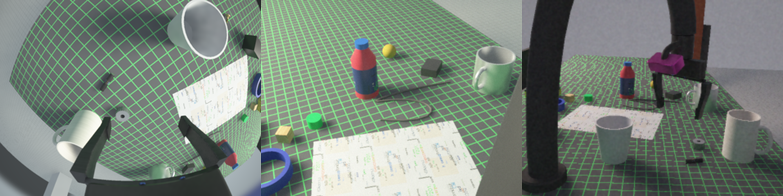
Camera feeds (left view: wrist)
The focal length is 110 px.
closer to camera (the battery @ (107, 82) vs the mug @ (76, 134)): the mug
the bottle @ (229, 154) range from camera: 286 millimeters
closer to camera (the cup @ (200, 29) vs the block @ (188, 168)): the cup
